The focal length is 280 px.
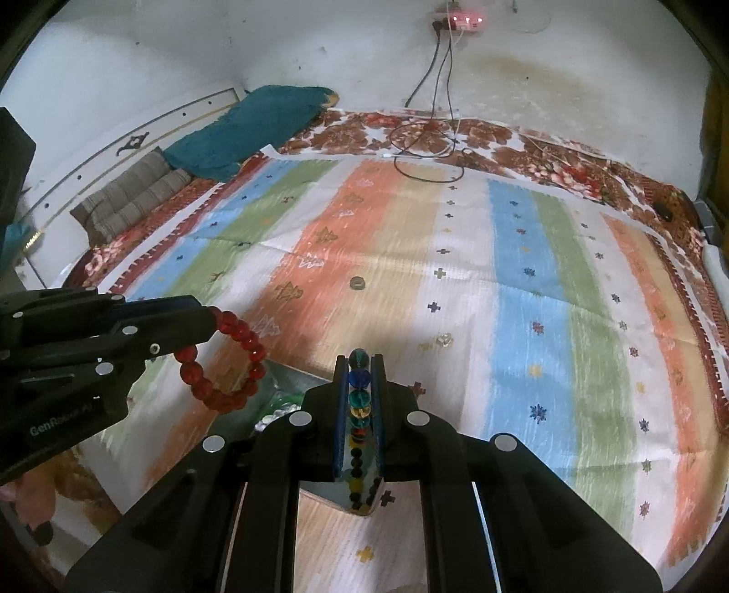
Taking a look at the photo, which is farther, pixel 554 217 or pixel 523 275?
pixel 554 217

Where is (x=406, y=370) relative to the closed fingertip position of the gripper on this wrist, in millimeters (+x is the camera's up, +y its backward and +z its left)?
(-40, -160, -44)

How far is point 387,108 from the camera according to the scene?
0.872 meters

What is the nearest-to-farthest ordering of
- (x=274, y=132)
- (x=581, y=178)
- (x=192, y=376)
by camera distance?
(x=192, y=376) → (x=581, y=178) → (x=274, y=132)

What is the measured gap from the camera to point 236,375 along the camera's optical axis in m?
0.278

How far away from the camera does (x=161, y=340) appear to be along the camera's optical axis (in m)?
0.092

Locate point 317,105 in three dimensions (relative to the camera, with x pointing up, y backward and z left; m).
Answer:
(0.737, -0.876, 0.175)

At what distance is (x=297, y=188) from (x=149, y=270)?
14.38 inches

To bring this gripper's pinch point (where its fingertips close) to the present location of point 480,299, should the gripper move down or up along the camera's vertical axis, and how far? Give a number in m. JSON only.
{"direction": "up", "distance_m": 0.035}

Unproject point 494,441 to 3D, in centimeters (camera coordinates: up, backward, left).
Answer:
(-3.9, -6.4, -3.6)

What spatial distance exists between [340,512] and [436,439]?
0.190 m

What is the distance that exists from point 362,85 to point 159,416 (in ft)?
3.710

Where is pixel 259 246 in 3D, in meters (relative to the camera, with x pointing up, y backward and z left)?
(0.087, -0.440, 0.174)

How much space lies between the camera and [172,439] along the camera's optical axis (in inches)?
8.60

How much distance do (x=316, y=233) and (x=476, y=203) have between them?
1.052ft

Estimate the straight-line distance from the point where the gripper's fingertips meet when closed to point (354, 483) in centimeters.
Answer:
13.9

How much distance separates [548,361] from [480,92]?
2.970 feet

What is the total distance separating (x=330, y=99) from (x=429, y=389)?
1.090 m

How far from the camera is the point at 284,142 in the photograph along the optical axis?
2.595ft

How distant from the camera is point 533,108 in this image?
2.163 ft

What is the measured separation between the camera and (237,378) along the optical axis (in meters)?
0.275

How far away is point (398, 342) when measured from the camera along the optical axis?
312 millimetres

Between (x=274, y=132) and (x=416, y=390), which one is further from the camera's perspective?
(x=274, y=132)

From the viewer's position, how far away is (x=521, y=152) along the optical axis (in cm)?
67.6

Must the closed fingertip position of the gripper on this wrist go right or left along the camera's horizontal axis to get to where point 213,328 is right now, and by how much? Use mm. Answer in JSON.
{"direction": "left", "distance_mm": 75}

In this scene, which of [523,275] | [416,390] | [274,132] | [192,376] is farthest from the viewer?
[274,132]

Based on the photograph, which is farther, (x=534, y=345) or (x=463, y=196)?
(x=463, y=196)
